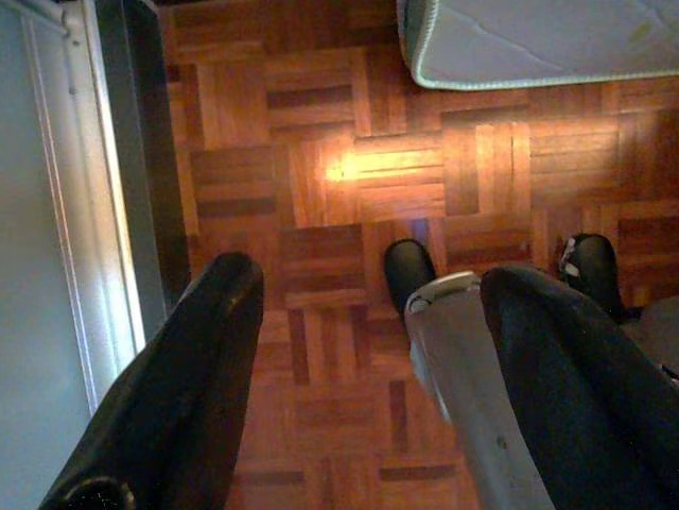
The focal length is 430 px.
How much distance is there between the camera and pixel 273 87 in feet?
2.046

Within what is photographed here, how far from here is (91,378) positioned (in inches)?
20.83

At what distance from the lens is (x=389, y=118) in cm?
62.0

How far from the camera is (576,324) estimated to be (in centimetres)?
7.1

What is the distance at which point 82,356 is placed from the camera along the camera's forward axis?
1.725 feet

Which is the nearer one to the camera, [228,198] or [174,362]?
[174,362]

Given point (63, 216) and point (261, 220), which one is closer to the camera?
point (63, 216)

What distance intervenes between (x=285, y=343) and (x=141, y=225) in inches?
10.71

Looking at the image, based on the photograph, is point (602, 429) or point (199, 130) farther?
point (199, 130)

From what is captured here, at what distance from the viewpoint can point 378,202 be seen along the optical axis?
2.087 feet

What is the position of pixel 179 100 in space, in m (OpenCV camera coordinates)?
(-0.240, -0.226, 0.634)

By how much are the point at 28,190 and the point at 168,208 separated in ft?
0.572

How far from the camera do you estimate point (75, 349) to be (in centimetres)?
52.1

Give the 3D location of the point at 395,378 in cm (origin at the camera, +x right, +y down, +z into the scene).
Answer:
(8.1, 19.2, 66.7)

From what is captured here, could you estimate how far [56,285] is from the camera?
0.499m

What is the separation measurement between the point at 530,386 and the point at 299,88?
610 mm

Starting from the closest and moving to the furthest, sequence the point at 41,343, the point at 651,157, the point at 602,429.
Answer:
the point at 602,429, the point at 41,343, the point at 651,157

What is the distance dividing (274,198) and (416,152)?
220 millimetres

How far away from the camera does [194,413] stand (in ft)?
0.199

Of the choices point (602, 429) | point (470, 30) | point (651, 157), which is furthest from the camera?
point (651, 157)

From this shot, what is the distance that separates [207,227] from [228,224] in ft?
0.110

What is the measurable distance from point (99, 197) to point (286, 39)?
0.333 m

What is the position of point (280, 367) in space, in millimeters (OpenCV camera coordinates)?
(-98, 177, 680)
